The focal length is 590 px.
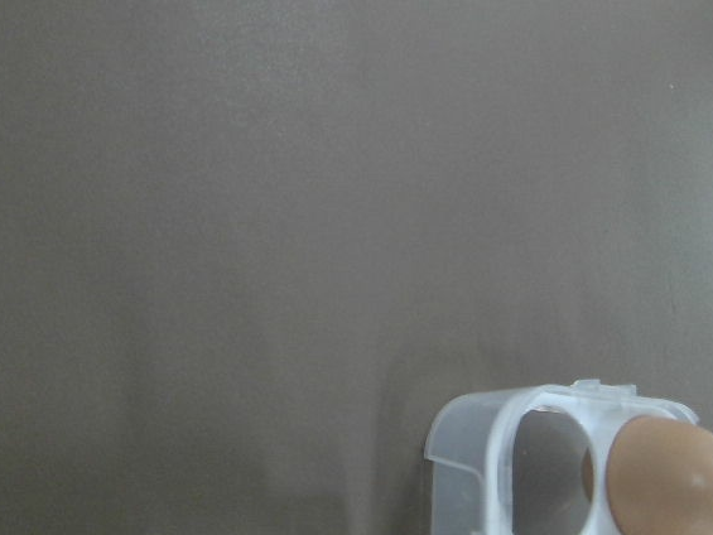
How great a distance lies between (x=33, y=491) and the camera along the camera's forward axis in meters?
0.130

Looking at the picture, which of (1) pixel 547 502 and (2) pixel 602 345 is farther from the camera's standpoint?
(2) pixel 602 345

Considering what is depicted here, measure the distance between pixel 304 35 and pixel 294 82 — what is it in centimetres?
1.8

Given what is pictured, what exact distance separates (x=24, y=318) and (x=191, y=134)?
6.5 centimetres

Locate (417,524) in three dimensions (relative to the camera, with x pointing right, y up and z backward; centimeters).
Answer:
(1.9, -7.9, -18.0)

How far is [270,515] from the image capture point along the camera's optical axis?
156 mm

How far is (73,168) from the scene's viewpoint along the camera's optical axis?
0.148m

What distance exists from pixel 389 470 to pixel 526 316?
0.272 feet

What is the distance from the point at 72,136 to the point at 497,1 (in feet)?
0.605

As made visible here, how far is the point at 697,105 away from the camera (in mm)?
330

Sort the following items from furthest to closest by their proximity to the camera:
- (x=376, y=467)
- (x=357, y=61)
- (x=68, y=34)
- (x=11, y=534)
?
(x=357, y=61)
(x=376, y=467)
(x=68, y=34)
(x=11, y=534)

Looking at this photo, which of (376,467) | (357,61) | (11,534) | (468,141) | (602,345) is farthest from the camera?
(602,345)

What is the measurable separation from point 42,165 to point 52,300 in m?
0.033

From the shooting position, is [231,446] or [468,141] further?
[468,141]

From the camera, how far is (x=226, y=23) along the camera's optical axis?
178mm

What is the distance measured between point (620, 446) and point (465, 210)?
94mm

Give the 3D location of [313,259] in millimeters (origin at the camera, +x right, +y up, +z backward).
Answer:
(-13, 2, -179)

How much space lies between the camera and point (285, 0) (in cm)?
19.1

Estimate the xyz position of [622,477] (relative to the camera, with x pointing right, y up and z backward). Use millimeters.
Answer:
(79, -63, -173)

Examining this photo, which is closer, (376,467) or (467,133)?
(376,467)

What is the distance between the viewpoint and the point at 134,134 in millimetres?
157

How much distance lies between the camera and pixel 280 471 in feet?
0.526

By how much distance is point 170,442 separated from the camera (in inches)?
5.80
